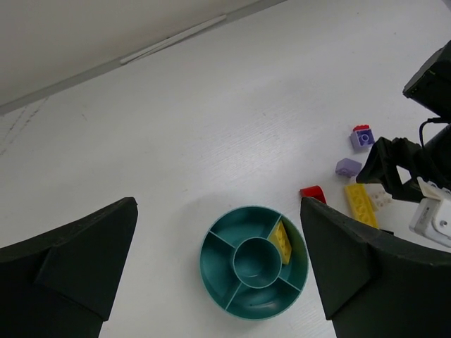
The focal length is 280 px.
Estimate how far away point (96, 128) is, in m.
0.494
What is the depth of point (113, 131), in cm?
49.4
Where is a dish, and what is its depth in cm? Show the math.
Pixel: (202, 264)
Edges: (254, 206), (254, 319)
Size in the image = 319 − 206 = 113 px
Actual size ≈ 14.8 cm
Depth = focal length × actual size ÷ size in the image = 280 × 14.8 ÷ 113 = 36.7 cm
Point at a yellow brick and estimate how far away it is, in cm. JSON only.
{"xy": [282, 240], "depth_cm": 40.7}
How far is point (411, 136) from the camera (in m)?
0.530
